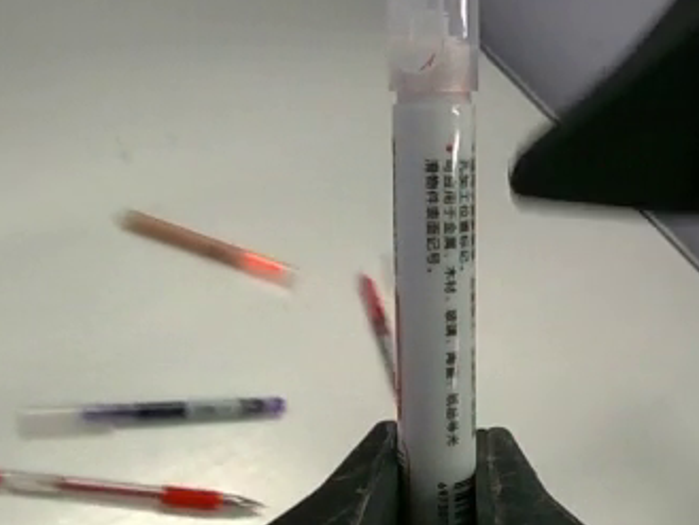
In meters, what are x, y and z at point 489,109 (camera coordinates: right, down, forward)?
(0.143, -0.154, 0.848)

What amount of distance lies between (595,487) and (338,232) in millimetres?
265

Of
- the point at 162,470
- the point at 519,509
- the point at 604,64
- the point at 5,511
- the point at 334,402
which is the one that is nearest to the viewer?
the point at 519,509

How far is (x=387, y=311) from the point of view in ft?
1.954

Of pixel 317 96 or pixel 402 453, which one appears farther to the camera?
pixel 317 96

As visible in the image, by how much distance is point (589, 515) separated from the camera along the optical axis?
1.755ft

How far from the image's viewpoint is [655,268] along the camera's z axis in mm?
767

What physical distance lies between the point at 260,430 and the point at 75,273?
0.147 metres

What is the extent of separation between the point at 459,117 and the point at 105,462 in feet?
1.279

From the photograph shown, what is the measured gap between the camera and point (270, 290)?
574 mm

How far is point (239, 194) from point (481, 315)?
200mm

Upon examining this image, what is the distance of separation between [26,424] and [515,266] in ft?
1.296

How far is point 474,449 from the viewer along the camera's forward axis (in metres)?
0.116

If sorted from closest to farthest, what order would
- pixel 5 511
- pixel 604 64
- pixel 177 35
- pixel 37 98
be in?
pixel 5 511 → pixel 37 98 → pixel 177 35 → pixel 604 64

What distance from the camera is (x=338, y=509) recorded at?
3.93 inches

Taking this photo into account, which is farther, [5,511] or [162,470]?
[162,470]

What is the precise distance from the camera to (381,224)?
2.175 ft

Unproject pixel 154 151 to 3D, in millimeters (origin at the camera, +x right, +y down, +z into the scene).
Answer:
(-135, -76, 625)

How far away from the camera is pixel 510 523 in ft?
0.302

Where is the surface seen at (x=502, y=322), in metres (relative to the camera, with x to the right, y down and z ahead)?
(0.119, 0.046, 0.636)

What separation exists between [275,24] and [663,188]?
0.645m

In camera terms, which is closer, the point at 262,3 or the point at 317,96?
the point at 317,96

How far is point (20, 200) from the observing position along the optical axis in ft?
1.808
